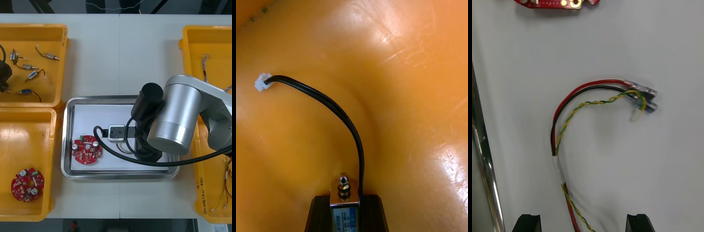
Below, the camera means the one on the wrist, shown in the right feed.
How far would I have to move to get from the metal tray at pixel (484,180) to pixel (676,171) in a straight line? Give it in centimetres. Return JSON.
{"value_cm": 14.2}

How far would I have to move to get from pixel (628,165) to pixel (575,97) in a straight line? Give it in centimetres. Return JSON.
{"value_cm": 6.2}

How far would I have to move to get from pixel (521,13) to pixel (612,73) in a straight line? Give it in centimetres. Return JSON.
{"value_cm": 6.8}

